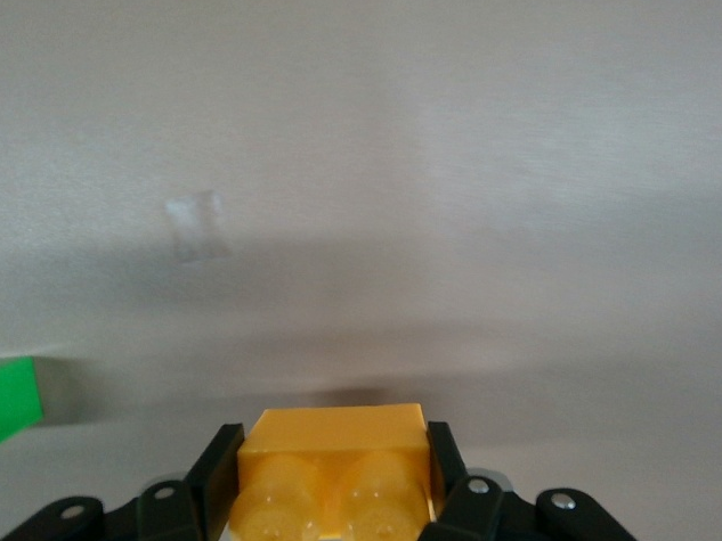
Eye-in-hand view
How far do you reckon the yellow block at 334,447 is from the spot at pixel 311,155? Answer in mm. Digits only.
117
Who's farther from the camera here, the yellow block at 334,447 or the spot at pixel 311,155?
spot at pixel 311,155
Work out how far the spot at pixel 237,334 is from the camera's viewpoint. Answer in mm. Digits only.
199
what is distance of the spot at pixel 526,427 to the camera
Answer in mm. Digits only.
202
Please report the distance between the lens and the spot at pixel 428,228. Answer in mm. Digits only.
192
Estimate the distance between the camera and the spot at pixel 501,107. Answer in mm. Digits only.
185
